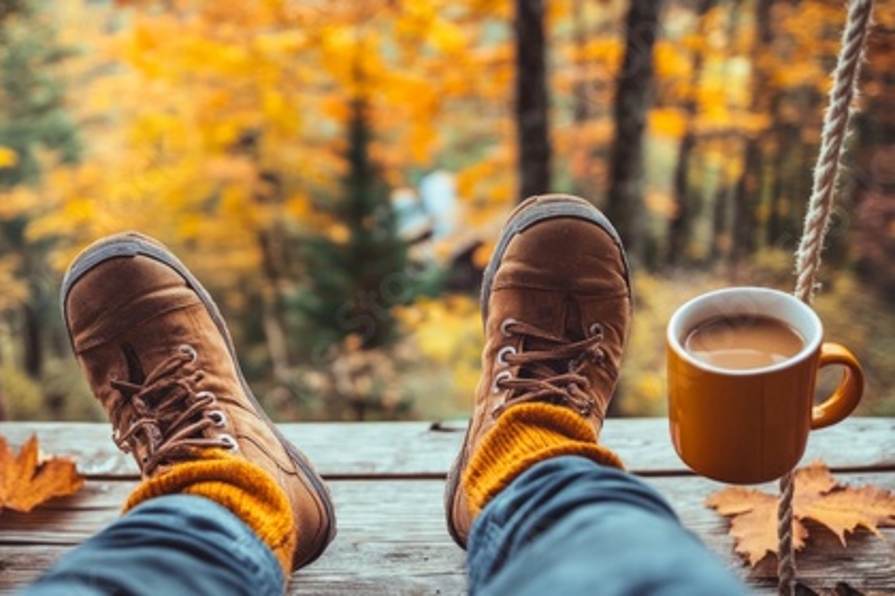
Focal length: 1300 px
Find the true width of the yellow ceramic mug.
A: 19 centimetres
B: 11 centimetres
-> B
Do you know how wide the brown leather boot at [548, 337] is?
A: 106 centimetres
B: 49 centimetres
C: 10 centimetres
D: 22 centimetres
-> C
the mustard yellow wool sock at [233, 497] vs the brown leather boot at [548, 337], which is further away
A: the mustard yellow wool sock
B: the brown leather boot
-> B
